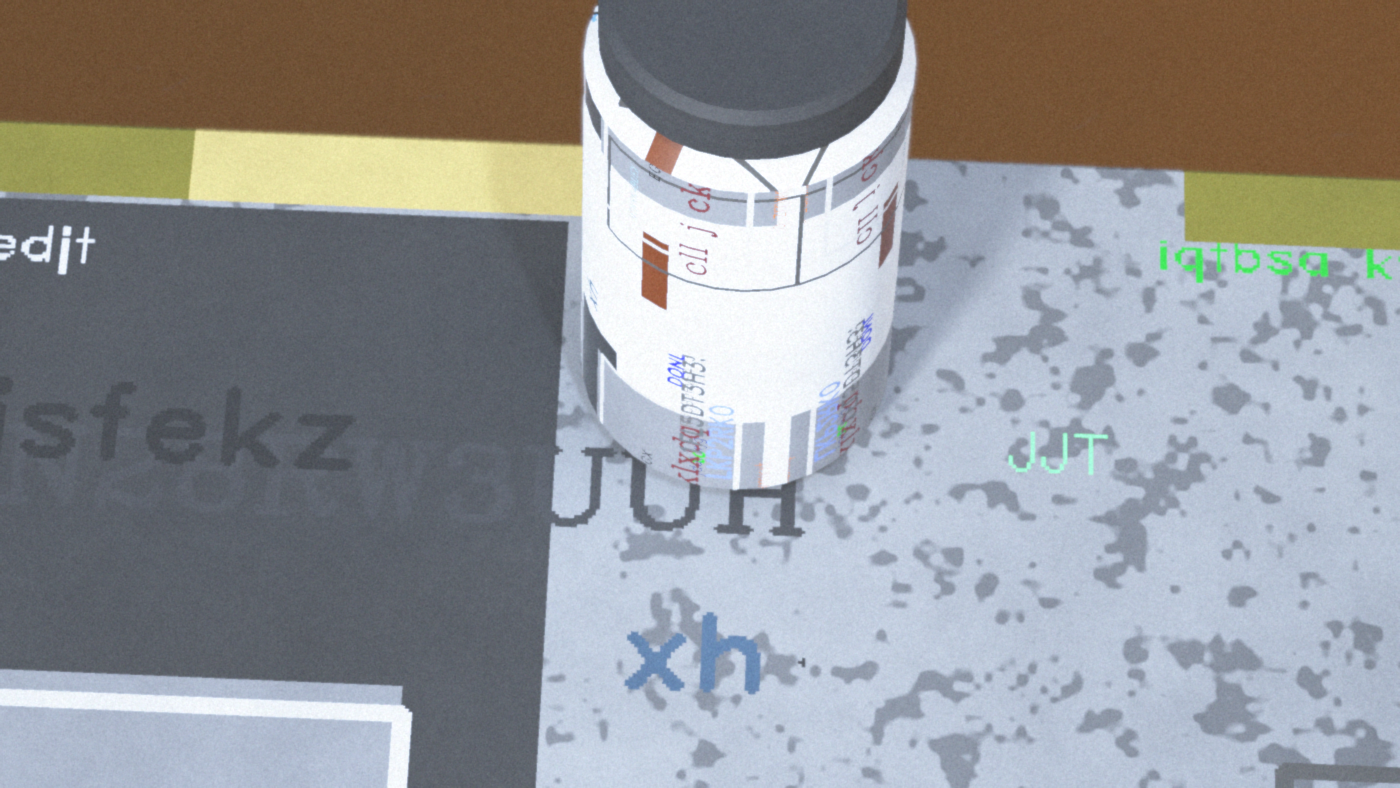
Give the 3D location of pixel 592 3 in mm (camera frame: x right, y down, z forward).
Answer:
(-39, -143, 2121)

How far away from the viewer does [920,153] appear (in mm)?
2087

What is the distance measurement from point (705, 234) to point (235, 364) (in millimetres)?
139

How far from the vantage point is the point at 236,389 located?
120.2cm

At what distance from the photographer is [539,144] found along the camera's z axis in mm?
1239

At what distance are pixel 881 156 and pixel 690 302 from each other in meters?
0.051

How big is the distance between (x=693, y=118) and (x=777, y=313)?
62 millimetres

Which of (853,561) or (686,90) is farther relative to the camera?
(853,561)

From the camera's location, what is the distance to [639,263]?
1129mm

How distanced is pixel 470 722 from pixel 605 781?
0.030 metres

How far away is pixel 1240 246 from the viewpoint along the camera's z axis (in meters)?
1.227

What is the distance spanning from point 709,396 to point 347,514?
0.084 metres

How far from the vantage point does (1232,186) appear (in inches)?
48.66

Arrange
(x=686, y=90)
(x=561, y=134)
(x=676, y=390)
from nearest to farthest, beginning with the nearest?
(x=686, y=90), (x=676, y=390), (x=561, y=134)

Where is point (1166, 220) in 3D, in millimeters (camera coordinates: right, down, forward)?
(99, -37, 1231)

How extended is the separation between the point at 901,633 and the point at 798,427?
1.85 inches

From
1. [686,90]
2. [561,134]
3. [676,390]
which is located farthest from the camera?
[561,134]

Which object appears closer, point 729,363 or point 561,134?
point 729,363

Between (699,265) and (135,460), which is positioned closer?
(699,265)

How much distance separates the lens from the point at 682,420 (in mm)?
1166

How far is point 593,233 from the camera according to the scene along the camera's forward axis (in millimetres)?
1143

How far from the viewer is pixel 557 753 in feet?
3.791

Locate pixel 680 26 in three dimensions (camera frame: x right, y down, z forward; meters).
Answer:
(-0.004, -0.069, 1.092)
